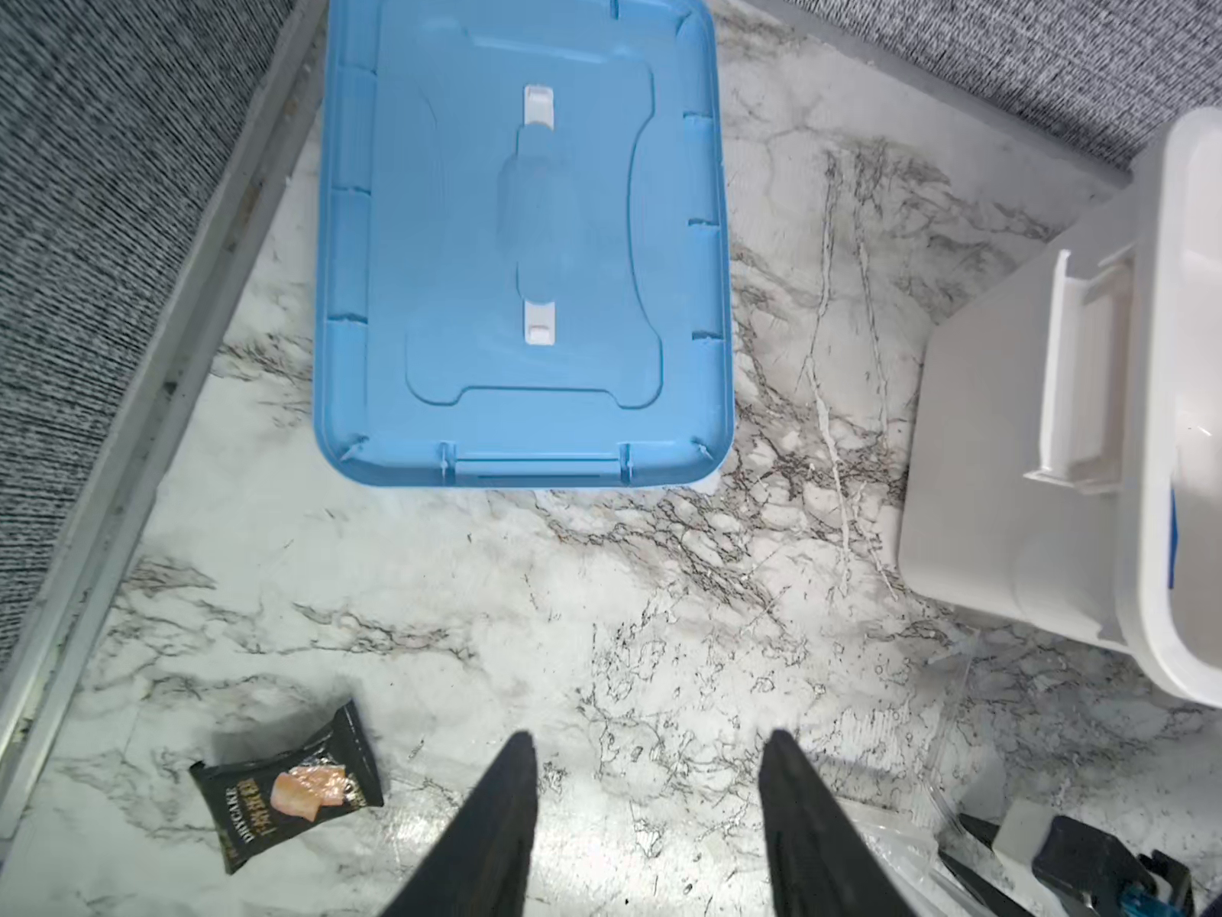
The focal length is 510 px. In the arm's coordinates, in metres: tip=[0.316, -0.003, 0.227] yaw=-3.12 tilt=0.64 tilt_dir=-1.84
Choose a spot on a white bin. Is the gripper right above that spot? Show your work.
White bin: at (1146, 377)
Going straight down, the gripper lands at: (562, 617)
Error right in the image ≈ 0.213 m
Error up in the image ≈ 0.098 m
Image right, in the arm's axes = (cos(yaw), sin(yaw)) = (cos(-3.12), sin(-3.12)) = (-1.000, -0.022)
Image up, in the arm's axes = (-sin(yaw), cos(yaw)) = (0.022, -1.000)
Move = error right × image right + error up × image up = 0.213 × (-1.000, -0.022) + 0.098 × (0.022, -1.000) = (-0.211, -0.103) m
New position = tip + move = (0.316, -0.003) + (-0.211, -0.103) = (0.105, -0.106) m
Length of the move = √((-0.211)² + (-0.103)²) = 0.235 m
Lined up (within 0.02 m)? 0.235 ≥ 0.02, so no
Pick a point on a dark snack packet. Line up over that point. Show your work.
Dark snack packet: at (269, 797)
Going straight down, the gripper lands at: (562, 617)
Error right in the image ≈ -0.142 m
Error up in the image ≈ -0.072 m
Image right, in the arm's axes = (cos(yaw), sin(yaw)) = (cos(-3.12), sin(-3.12)) = (-1.000, -0.022)
Image up, in the arm's axes = (-sin(yaw), cos(yaw)) = (0.022, -1.000)
Move = error right × image right + error up × image up = -0.142 × (-1.000, -0.022) + (-0.072) × (0.022, -1.000) = (0.140, 0.075) m
New position = tip + move = (0.316, -0.003) + (0.140, 0.075) = (0.456, 0.072) m
Length of the move = √(0.140² + 0.075²) = 0.159 m
Lined up before moving (within 0.02 m)? 0.159 ≥ 0.02, so no
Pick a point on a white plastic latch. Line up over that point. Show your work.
White plastic latch: at (540, 316)
Going straight down, the gripper lands at: (562, 617)
Error right in the image ≈ -0.017 m
Error up in the image ≈ 0.173 m
Image right, in the arm's axes = (cos(yaw), sin(yaw)) = (cos(-3.12), sin(-3.12)) = (-1.000, -0.022)
Image up, in the arm's axes = (-sin(yaw), cos(yaw)) = (0.022, -1.000)
Move = error right × image right + error up × image up = -0.017 × (-1.000, -0.022) + 0.173 × (0.022, -1.000) = (0.021, -0.173) m
New position = tip + move = (0.316, -0.003) + (0.021, -0.173) = (0.337, -0.176) m
Length of the move = √(0.021² + (-0.173)²) = 0.174 m
Lined up before moving (within 0.02 m)? 0.174 ≥ 0.02, so no
